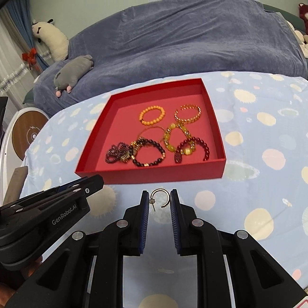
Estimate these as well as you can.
farther from lens, the red tray near x=149, y=176 or pixel x=234, y=50	Pixel x=234, y=50.
depth to pixel x=160, y=228	18 cm.
farther object (pixel x=142, y=62 | pixel x=122, y=181)	Pixel x=142, y=62.
